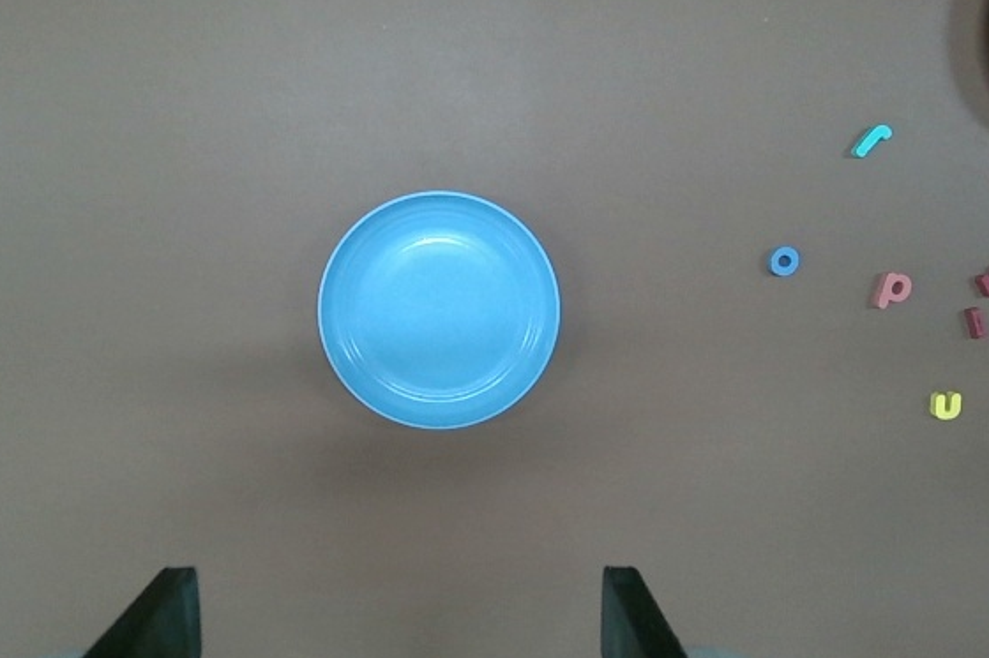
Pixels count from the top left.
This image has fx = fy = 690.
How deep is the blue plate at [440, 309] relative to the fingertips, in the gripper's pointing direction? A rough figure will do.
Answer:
About 0.42 meters along the axis.
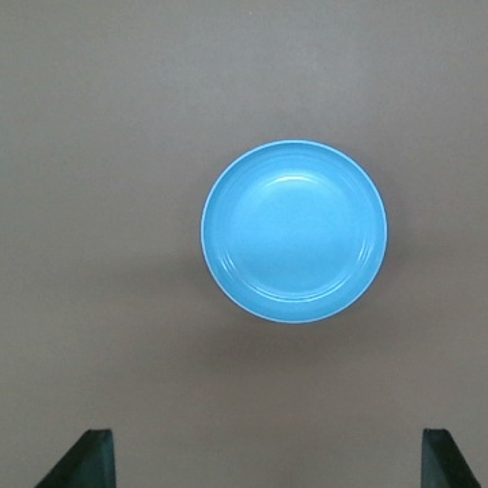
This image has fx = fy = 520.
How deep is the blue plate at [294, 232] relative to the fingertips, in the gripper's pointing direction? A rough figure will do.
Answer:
About 0.41 meters along the axis.
